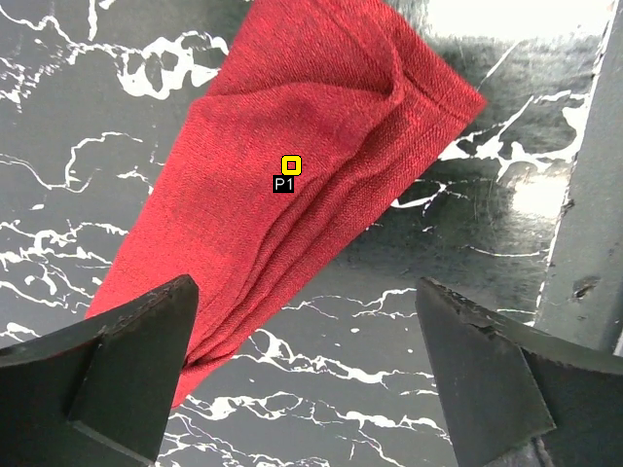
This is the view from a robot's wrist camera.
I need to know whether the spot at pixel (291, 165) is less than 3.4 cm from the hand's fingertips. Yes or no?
No
